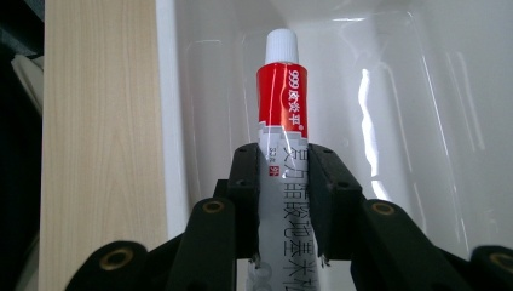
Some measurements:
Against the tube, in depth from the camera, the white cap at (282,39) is farther.
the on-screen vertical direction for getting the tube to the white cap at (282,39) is up
